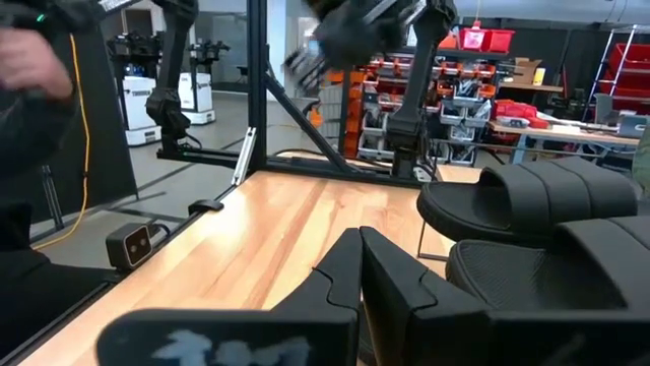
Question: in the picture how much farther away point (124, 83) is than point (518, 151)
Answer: About 0.64 m.

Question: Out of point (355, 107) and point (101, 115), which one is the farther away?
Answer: Point (355, 107).

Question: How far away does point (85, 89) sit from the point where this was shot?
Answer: About 1.89 m.

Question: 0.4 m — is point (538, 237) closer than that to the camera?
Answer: Yes.

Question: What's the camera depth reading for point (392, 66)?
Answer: About 2.09 m.

